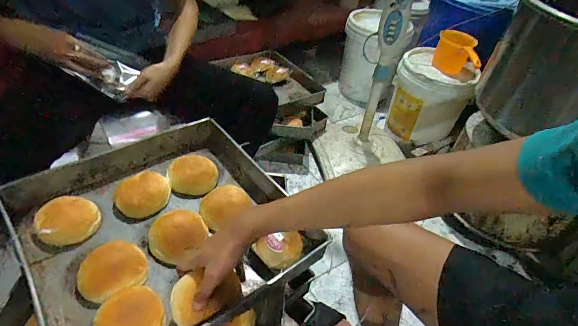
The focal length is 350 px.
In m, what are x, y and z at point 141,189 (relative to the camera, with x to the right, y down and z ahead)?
(-0.282, 0.051, 0.672)

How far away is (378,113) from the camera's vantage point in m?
1.822

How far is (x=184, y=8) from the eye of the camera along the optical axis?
104.4cm

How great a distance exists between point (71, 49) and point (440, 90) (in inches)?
50.78

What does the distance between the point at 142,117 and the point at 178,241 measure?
1.887 ft

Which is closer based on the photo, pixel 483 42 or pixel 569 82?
pixel 569 82

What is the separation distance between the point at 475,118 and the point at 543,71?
1.258ft

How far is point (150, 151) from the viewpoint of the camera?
769 mm

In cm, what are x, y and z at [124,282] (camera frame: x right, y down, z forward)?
(-25.3, 18.3, 53.9)

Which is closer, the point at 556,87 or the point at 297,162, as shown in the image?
the point at 556,87

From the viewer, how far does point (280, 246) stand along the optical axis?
590 mm

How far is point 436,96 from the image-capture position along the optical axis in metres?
1.455

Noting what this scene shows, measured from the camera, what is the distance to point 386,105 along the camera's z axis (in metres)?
1.750

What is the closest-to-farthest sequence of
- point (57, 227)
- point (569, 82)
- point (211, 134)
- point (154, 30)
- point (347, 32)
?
1. point (57, 227)
2. point (211, 134)
3. point (569, 82)
4. point (154, 30)
5. point (347, 32)

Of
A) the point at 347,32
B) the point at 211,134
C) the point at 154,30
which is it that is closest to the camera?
the point at 211,134

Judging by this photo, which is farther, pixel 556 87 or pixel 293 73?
pixel 293 73

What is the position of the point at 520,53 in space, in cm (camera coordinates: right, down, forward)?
(63.0, -29.6, 95.4)

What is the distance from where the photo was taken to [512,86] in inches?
39.51

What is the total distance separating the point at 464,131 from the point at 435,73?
325 millimetres

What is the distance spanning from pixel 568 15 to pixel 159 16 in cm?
105.8

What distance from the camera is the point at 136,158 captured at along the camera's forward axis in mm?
759

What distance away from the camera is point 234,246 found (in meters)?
0.467

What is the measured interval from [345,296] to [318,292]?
8.4 cm
